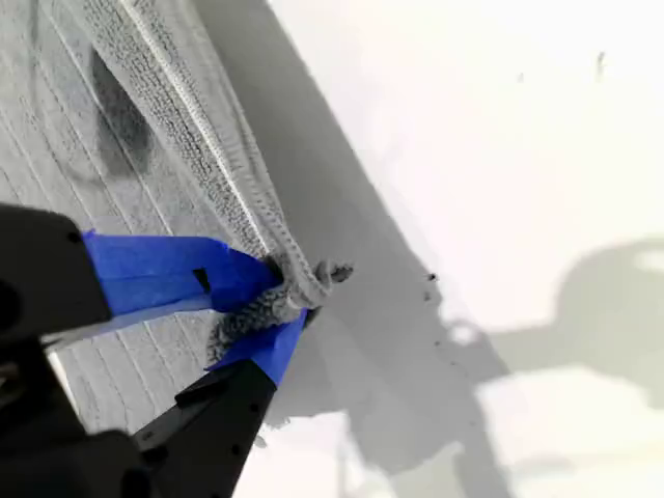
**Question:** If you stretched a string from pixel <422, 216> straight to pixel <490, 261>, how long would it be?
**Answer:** 28 millimetres

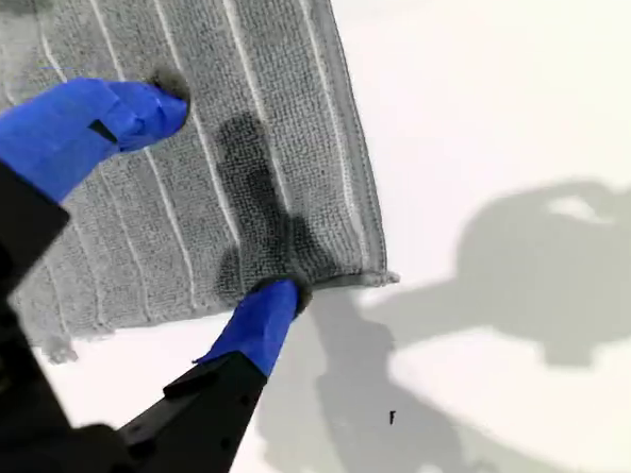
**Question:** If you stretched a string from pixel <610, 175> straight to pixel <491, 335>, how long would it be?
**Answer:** 62 millimetres

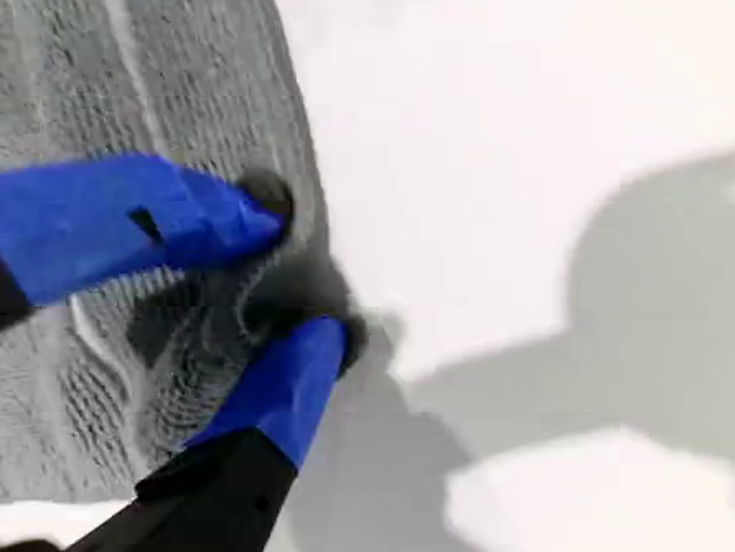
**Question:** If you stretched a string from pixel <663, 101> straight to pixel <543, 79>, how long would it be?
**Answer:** 19 millimetres

